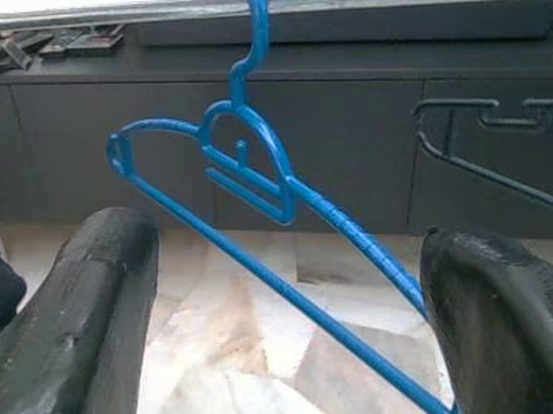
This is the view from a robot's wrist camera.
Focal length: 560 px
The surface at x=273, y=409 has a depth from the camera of 1030 millimetres.
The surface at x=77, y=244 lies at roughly 82 millimetres from the camera.
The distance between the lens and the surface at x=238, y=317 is 1215 millimetres.
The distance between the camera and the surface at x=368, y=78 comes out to 909 millimetres.
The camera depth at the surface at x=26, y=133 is 1035 millimetres.
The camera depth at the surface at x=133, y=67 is 977 millimetres.
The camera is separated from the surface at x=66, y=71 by 981 millimetres.
